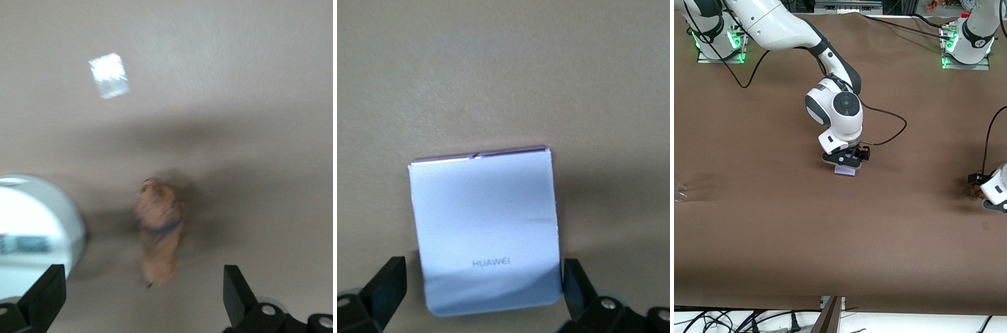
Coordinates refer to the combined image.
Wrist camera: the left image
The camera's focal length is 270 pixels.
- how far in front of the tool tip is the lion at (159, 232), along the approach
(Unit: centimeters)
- The approach depth from the fingertips to the lion at (159, 232) is about 1.5 cm.
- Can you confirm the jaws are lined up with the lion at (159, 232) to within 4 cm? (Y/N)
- Y.
